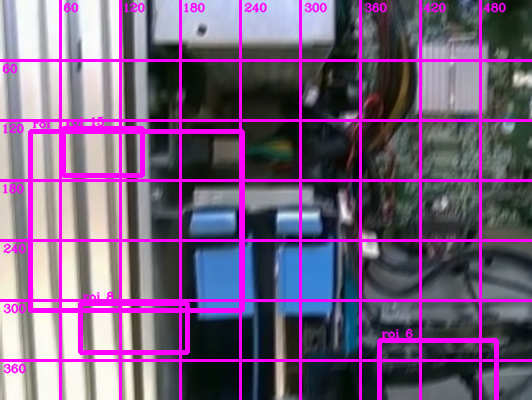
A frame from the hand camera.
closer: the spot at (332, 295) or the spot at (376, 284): The spot at (332, 295).
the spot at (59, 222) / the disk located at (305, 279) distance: 21.1 centimetres.
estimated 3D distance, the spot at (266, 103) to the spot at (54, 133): 13.6 centimetres.
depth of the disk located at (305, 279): 20.4 centimetres.
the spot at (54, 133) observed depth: 35.2 centimetres.
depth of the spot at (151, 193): 19.7 centimetres.
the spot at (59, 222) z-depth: 35.5 centimetres.
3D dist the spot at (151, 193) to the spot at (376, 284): 19.9 centimetres.
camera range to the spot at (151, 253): 19.6 centimetres.
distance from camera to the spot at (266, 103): 32.8 centimetres.
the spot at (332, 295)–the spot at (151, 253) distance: 6.9 centimetres.
